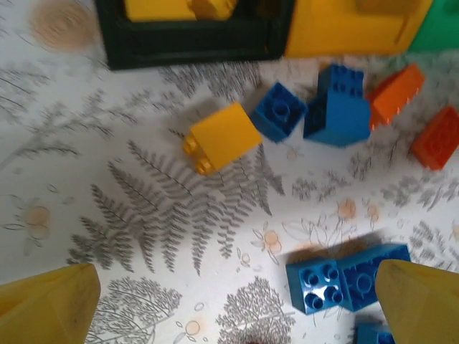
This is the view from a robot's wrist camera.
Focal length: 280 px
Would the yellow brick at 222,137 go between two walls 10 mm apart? no
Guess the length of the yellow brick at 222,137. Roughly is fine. I'd put the yellow brick at 222,137 at 47 mm.
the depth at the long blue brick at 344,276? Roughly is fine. Approximately 199 mm.
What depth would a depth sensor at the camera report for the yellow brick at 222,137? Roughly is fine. 177 mm.
